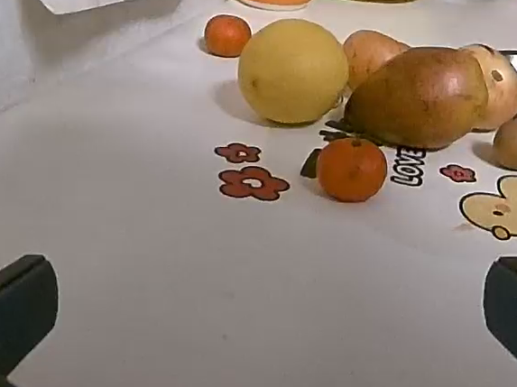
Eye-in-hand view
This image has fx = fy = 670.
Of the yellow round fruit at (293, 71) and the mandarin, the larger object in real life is the yellow round fruit.
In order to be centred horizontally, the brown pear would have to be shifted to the left.
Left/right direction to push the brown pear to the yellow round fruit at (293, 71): left.
